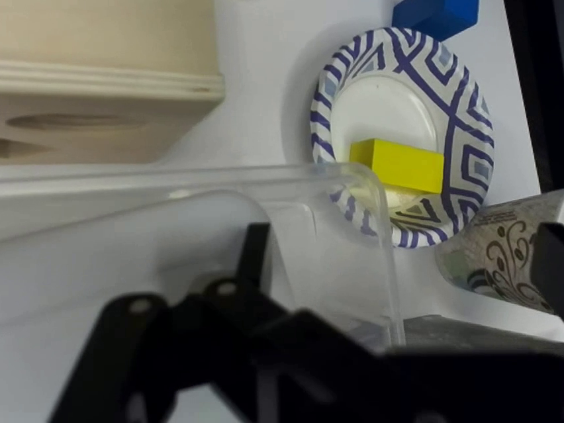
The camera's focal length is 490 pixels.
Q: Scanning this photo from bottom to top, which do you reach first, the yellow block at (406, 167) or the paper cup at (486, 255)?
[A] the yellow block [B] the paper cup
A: B
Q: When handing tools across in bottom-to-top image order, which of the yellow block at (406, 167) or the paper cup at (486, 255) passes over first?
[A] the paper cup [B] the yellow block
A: A
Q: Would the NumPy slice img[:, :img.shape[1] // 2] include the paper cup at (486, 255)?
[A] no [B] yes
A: A
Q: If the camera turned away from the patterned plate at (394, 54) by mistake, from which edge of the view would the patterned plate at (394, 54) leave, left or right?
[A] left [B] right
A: B
